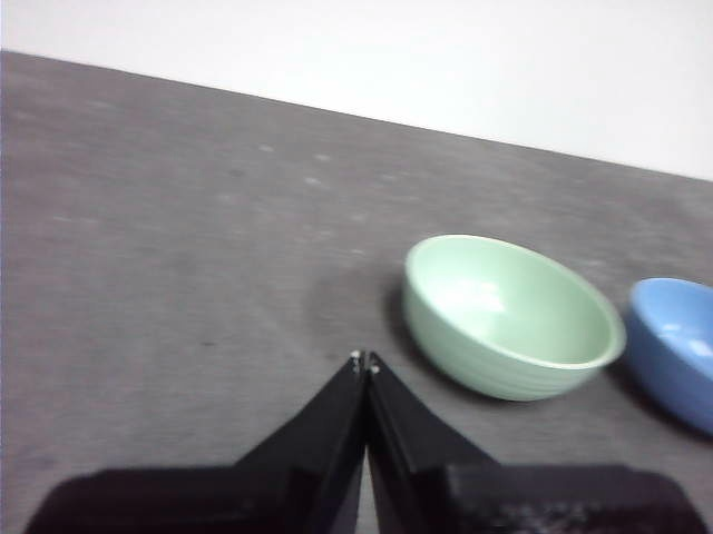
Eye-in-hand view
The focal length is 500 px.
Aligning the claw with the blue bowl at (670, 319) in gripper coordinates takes 242 millimeters to the right and 108 millimeters down.
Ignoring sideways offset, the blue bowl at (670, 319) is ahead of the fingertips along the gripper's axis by 249 millimeters.
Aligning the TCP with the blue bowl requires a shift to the right.
